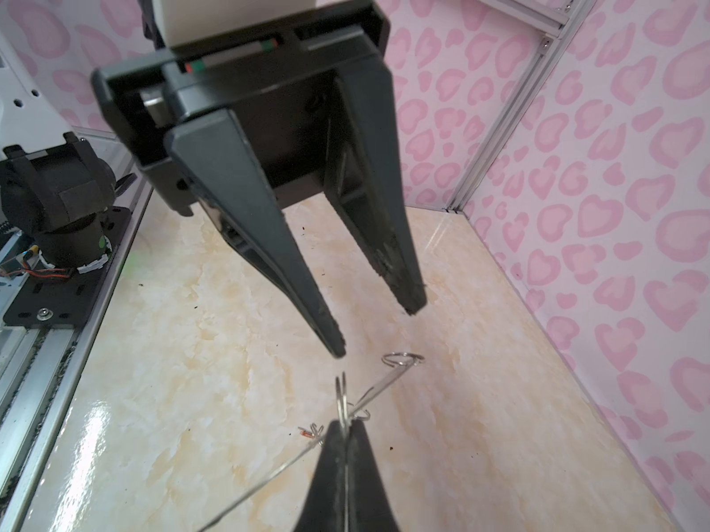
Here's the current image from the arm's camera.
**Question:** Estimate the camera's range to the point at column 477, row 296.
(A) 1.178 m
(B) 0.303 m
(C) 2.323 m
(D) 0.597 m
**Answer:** D

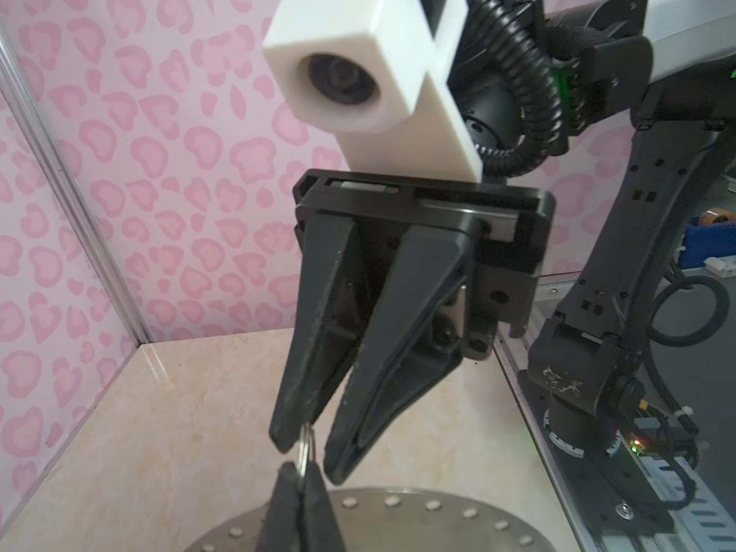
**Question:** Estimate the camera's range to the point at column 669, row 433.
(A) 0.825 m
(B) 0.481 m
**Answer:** B

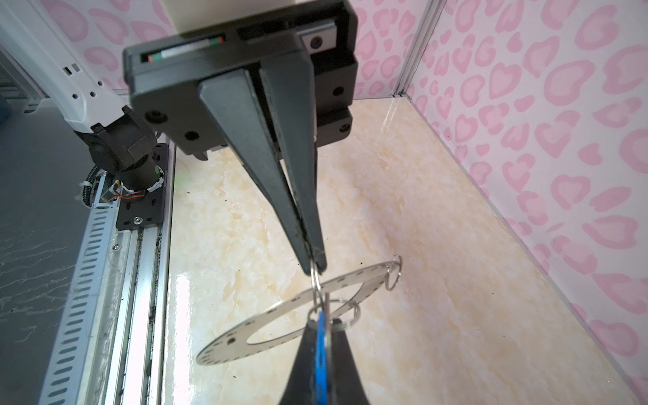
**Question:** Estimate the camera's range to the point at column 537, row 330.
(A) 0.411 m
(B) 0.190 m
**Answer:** A

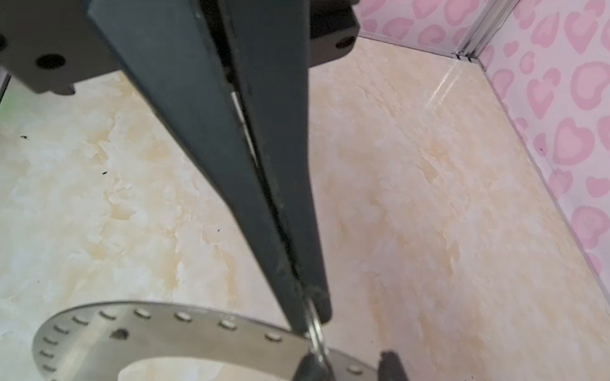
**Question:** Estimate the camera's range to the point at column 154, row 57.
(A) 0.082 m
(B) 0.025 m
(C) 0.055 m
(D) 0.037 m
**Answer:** A

